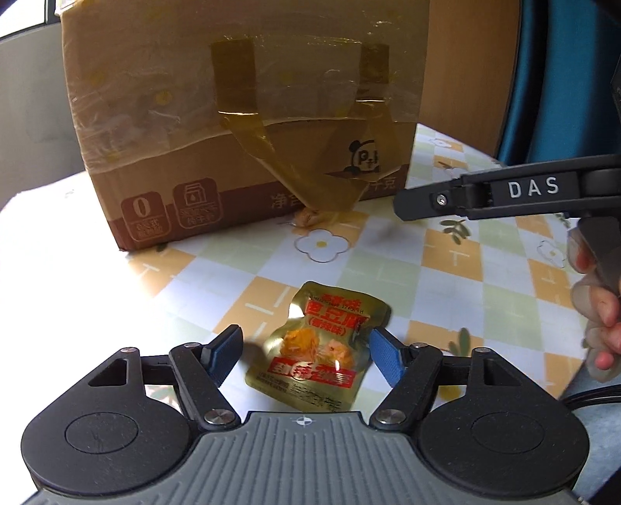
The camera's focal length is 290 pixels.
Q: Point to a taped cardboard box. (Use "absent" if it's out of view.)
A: (241, 116)
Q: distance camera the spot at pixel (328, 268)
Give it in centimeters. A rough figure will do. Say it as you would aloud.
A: Twenty-one centimetres
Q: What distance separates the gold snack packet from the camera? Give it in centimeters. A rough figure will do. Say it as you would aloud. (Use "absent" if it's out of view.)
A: Sixteen centimetres
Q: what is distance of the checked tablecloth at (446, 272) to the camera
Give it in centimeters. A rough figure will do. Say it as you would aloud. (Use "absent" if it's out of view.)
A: Twenty-one centimetres
